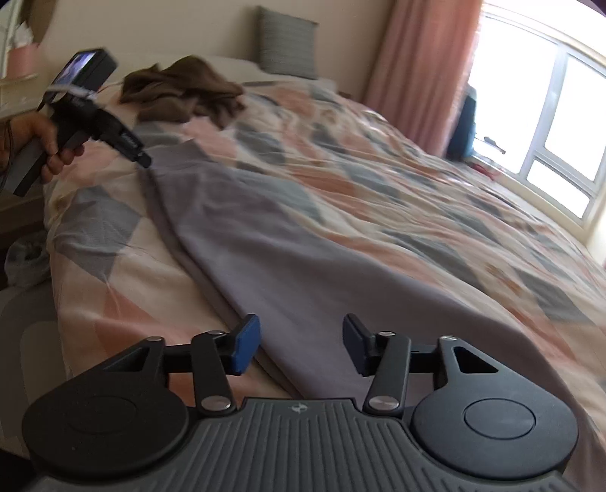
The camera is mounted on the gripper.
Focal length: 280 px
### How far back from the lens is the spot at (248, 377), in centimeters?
17.6 cm

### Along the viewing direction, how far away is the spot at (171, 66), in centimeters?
49.8 cm

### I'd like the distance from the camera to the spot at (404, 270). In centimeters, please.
33.8 cm

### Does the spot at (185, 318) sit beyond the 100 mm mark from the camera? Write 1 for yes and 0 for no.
1

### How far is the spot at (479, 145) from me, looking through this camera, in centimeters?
189.9 cm

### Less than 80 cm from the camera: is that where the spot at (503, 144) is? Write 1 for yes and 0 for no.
0

